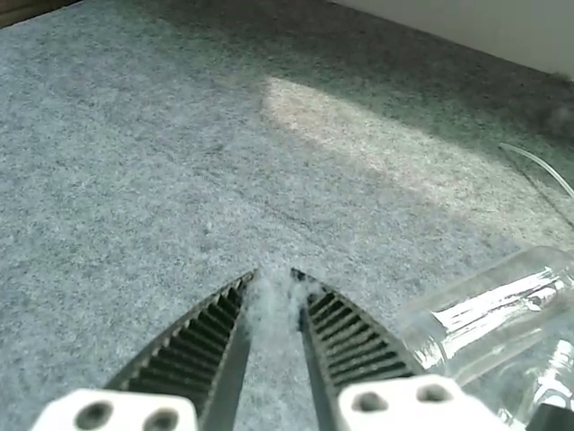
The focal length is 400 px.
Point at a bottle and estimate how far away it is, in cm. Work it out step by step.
Pixel: (463, 329)
Edges: (476, 274), (513, 357)
Apparent span = sqrt((513 - 476)^2 + (357 - 274)^2) = 91 px
Real span: about 4.8 cm
Distance from the camera = focal length * real span / apparent span = 400 * 4.8 / 91 = 21.1 cm
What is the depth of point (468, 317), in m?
0.220
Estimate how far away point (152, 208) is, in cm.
25.5
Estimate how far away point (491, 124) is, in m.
0.332
